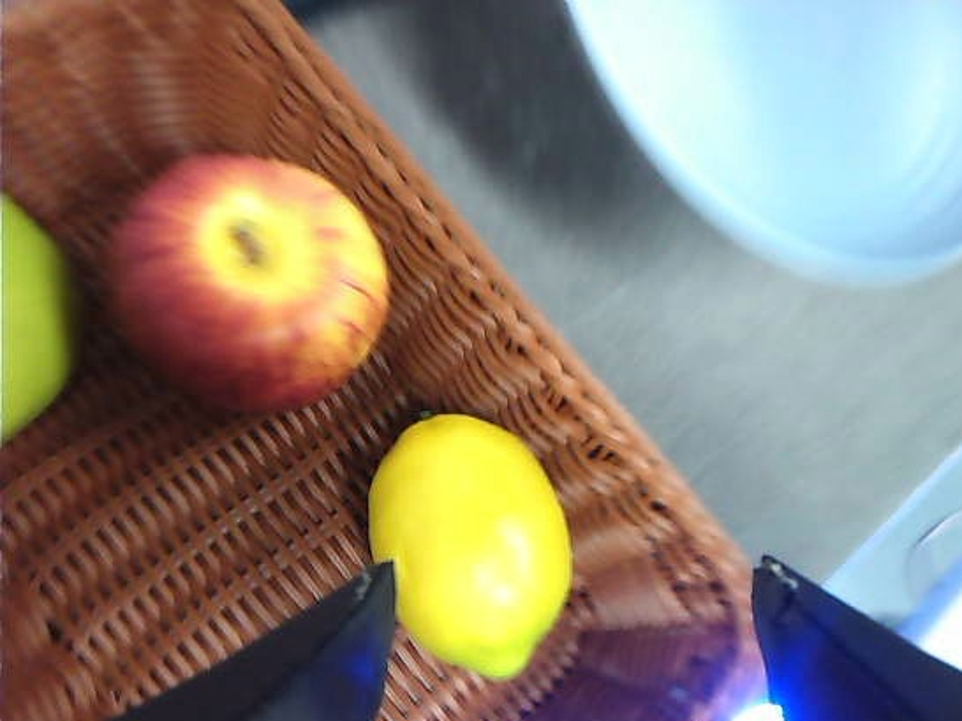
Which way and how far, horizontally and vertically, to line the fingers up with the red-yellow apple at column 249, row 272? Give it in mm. 87 left, then 35 up
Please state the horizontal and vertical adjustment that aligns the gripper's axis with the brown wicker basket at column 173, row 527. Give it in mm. 126 left, then 47 down
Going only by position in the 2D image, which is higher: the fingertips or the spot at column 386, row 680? The fingertips.
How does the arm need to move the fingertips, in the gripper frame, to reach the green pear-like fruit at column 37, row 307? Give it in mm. 143 left, then 26 up, then 96 forward
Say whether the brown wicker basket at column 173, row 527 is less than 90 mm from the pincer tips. No.
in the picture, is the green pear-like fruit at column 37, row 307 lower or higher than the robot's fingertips Higher.
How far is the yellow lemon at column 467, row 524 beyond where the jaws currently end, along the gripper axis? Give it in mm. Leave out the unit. 83
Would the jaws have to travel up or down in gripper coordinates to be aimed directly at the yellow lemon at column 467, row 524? down
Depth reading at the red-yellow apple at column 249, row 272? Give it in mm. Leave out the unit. 213
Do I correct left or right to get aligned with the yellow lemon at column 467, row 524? left
